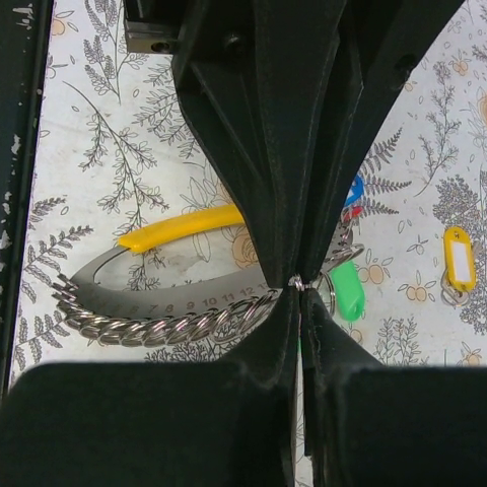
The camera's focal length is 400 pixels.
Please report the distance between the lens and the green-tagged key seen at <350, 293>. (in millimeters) 237 millimeters
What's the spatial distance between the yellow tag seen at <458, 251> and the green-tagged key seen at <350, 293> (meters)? 0.099 meters
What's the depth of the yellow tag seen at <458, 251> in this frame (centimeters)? 28.5 centimeters
